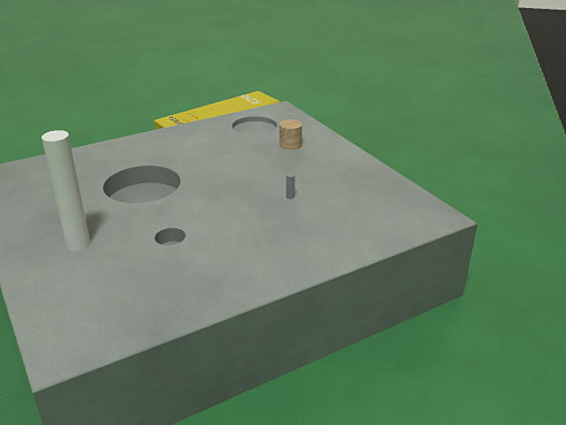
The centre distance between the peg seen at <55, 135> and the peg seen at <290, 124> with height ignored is 13.2 centimetres.
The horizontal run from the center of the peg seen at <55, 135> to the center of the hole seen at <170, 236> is 3.8 centimetres.
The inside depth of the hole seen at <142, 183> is 1.0 centimetres.
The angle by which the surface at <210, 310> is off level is 0 deg.
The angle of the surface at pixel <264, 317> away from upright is 0 deg.
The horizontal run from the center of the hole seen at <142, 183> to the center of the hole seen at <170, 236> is 5.1 centimetres.
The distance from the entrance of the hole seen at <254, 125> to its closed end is 0.3 centimetres.
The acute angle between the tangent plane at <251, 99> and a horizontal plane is 0 deg.
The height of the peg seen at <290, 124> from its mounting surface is 1.3 centimetres.
